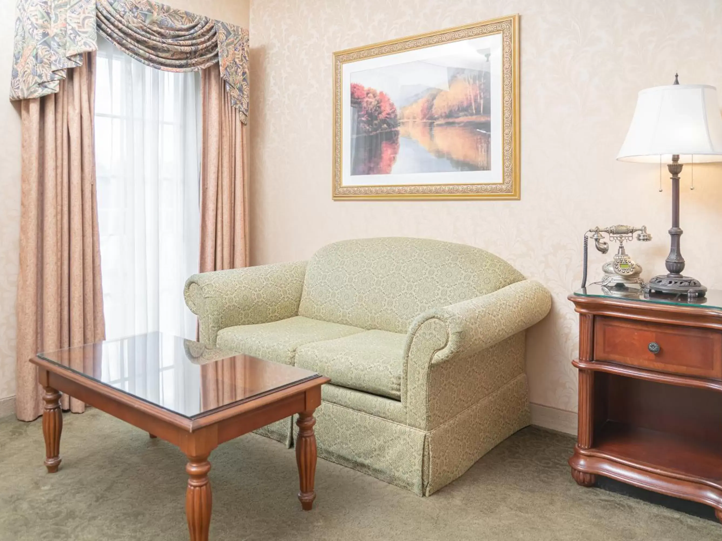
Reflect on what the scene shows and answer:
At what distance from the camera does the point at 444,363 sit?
238cm

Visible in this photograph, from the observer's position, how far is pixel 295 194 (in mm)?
4204

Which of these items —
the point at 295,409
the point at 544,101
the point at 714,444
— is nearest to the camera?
the point at 295,409

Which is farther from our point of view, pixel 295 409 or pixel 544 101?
pixel 544 101

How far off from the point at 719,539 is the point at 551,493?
596mm

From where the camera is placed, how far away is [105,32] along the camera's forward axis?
11.1 feet

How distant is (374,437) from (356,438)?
0.10 m

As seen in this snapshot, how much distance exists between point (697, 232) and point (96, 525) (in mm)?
2768

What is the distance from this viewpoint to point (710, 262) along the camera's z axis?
2626 millimetres

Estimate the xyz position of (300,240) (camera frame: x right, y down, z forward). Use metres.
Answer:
(-0.43, -0.22, 4.20)

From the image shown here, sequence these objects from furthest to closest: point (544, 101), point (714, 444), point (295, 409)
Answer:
1. point (544, 101)
2. point (714, 444)
3. point (295, 409)

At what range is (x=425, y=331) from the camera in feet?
7.72

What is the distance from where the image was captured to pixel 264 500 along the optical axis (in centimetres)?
236

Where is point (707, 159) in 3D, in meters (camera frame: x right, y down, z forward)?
(1.45, -0.47, 2.47)

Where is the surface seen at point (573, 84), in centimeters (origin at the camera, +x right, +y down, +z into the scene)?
(106, -93, 294)

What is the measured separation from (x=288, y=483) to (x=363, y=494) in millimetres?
334

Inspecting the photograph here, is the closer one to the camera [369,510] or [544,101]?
[369,510]

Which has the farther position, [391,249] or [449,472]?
[391,249]

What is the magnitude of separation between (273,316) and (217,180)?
116cm

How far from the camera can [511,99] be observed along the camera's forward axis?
3126 millimetres

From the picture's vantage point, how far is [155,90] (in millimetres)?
3805

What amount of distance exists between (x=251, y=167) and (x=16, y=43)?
1719 millimetres

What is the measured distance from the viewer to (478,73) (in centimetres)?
324
